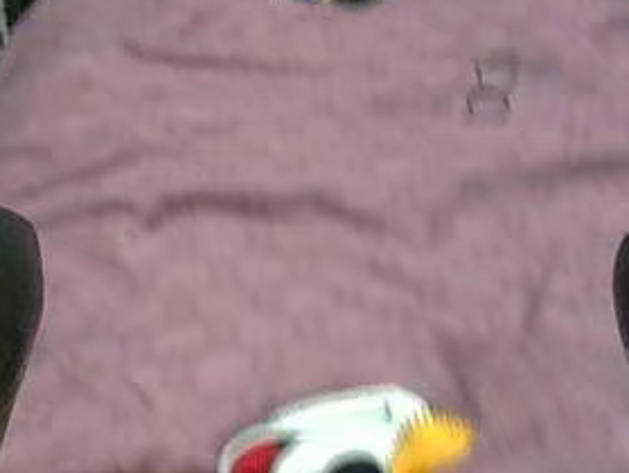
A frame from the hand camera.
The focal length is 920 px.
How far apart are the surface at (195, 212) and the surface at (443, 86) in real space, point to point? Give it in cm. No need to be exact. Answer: Around 18cm
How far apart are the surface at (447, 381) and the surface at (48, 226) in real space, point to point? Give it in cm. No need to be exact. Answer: Around 19cm
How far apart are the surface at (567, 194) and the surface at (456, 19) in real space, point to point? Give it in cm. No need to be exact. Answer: Around 21cm
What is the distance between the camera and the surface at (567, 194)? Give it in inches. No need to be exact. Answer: Around 16in
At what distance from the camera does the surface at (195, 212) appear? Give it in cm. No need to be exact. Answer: Around 41cm
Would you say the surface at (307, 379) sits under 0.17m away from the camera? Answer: No
